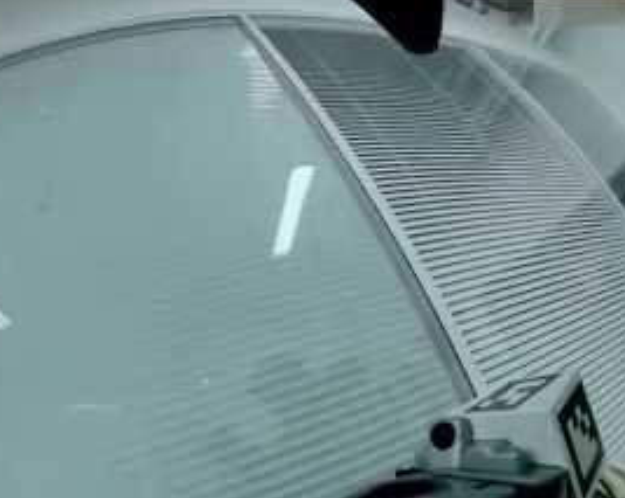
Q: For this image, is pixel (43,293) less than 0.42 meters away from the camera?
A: no
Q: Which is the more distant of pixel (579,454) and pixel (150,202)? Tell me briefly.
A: Pixel (150,202) is farther.
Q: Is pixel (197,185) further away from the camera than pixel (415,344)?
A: yes
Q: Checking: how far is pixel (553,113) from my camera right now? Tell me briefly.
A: 1.364 meters.
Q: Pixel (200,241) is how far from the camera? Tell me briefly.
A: It's about 0.640 meters away.
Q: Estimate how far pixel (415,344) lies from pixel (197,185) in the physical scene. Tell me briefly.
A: About 0.515 meters.
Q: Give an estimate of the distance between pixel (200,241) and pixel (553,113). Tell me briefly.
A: approx 1.488 meters
